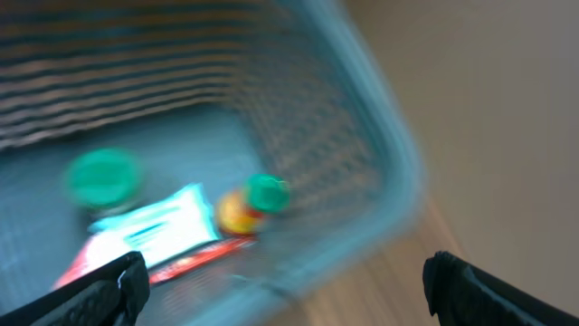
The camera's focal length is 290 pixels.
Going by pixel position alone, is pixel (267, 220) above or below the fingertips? above
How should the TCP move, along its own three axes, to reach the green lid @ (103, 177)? left by 8.5 inches, down by 3.6 inches, forward by 8.9 inches
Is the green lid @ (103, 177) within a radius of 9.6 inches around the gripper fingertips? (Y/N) N
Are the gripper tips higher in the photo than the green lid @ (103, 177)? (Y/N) N
